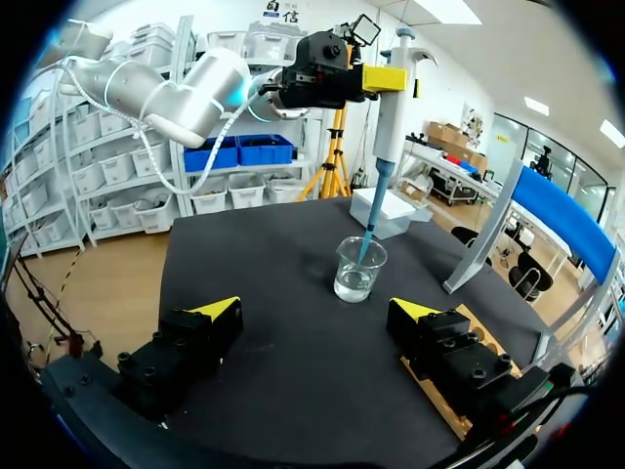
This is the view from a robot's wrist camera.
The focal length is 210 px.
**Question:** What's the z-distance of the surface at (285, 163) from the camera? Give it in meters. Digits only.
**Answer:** 1.557

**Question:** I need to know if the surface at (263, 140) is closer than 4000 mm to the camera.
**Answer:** Yes

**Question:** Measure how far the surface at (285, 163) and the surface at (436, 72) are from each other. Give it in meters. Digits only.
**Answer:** 2.991

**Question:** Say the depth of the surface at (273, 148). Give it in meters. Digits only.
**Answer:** 1.430

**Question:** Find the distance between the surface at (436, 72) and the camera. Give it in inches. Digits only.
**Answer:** 85.5

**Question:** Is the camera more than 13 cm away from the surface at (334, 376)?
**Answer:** Yes

